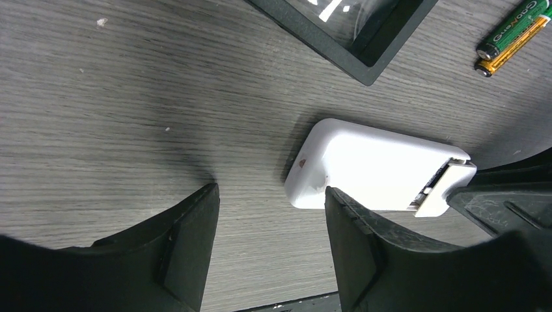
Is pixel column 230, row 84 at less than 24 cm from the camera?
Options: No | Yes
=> Yes
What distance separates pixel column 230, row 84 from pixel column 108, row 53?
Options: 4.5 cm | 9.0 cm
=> 4.5 cm
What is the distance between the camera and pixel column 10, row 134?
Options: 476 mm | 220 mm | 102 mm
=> 102 mm
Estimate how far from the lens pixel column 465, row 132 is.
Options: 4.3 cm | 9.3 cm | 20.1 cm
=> 20.1 cm
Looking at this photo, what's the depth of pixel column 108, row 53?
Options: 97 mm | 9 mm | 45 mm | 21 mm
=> 97 mm
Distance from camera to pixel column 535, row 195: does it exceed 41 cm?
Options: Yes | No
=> No
